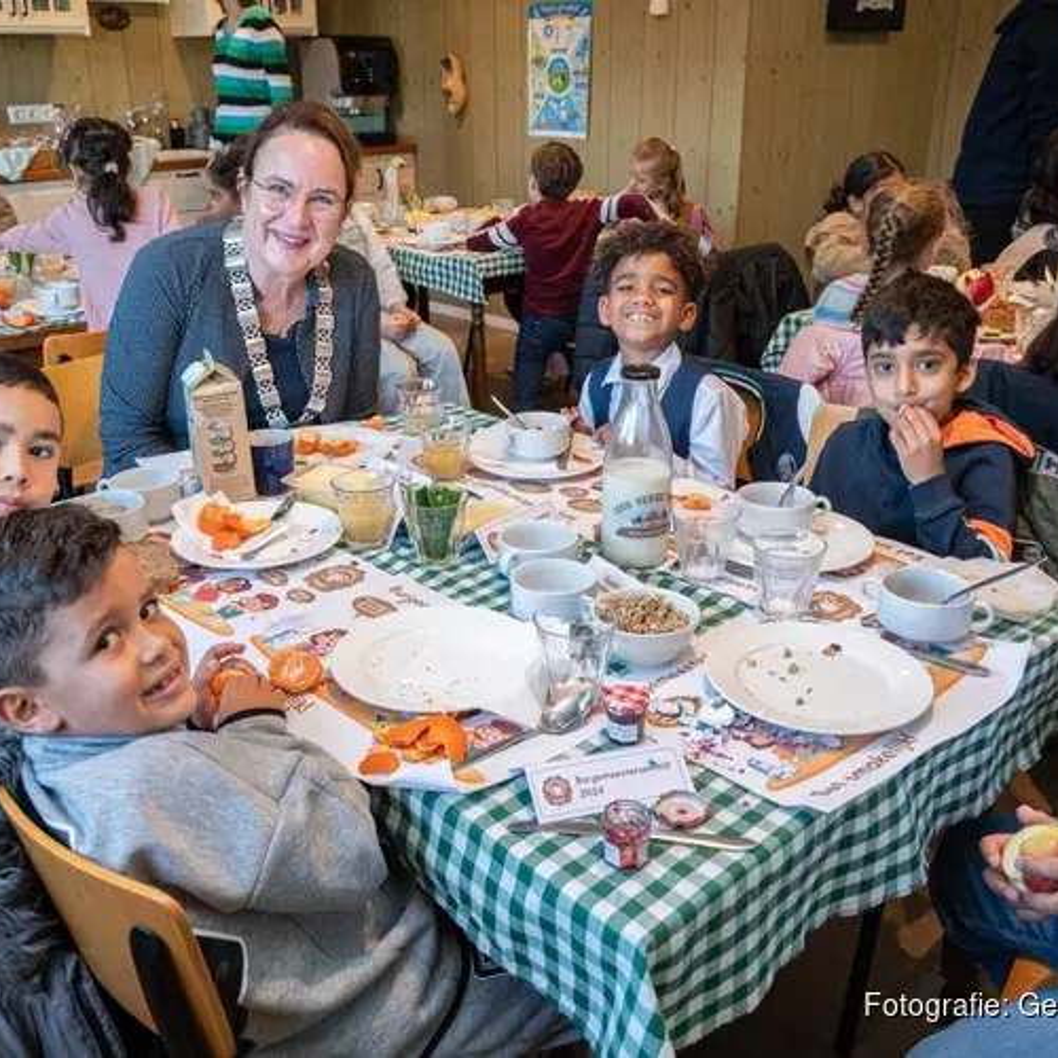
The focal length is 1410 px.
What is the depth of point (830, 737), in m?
1.38
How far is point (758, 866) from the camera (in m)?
1.24
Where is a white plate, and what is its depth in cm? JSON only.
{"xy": [819, 678], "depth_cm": 147.8}
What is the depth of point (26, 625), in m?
1.27
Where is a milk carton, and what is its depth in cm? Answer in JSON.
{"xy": [219, 430], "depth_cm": 188.2}
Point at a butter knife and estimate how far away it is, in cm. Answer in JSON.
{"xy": [657, 834], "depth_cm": 125.7}
